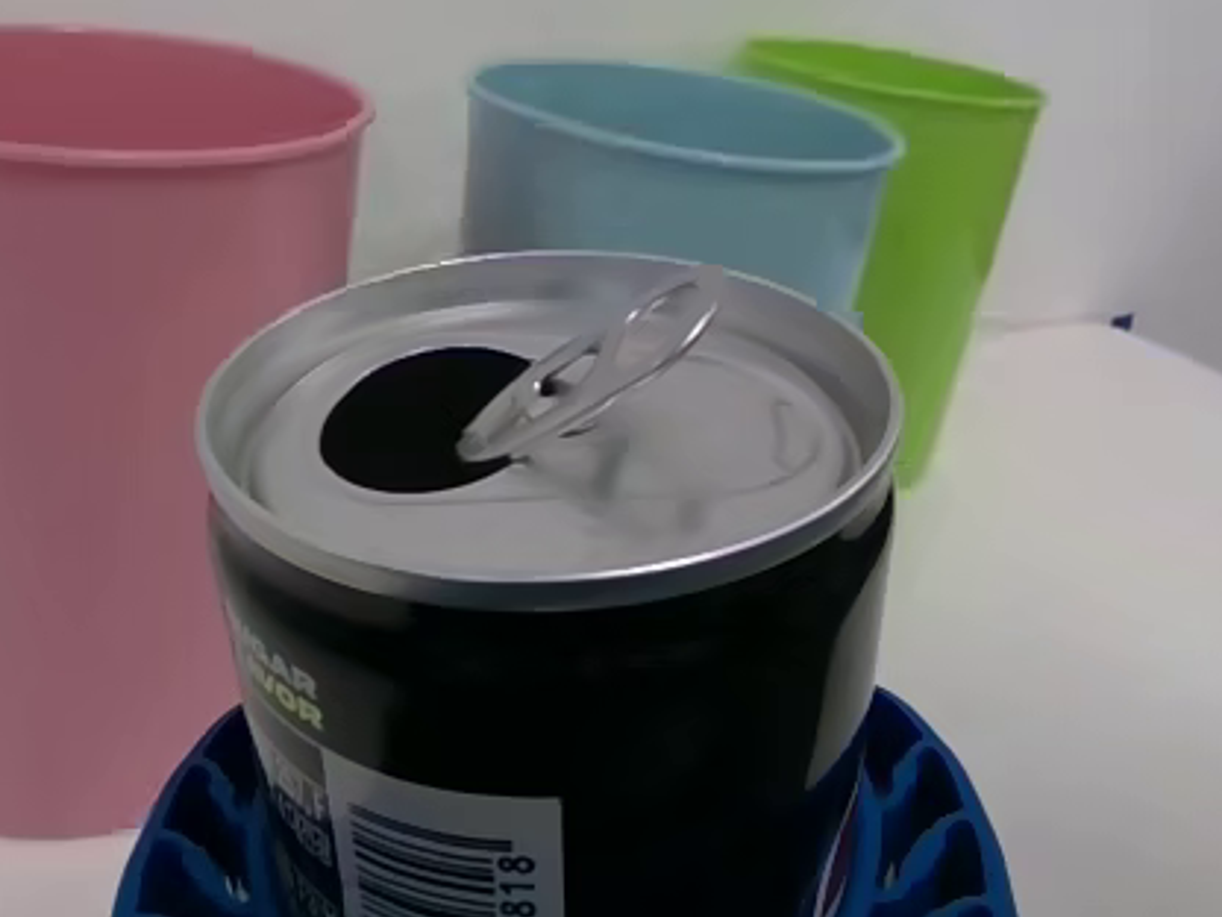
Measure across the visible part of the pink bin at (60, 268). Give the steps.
Actual size ≈ 27.1 cm
Edge pixels: (123, 33), (123, 824)
Size in pixels = 824 − 33 = 791 px
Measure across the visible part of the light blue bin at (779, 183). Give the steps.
Actual size ≈ 14.7 cm
Edge pixels: (471, 142), (876, 210)
Size in pixels = √((876 − 471)² + (210 − 142)²) = 411 px
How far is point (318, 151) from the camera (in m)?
0.317
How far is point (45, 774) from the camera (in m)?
0.350
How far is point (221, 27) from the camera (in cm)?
52.0
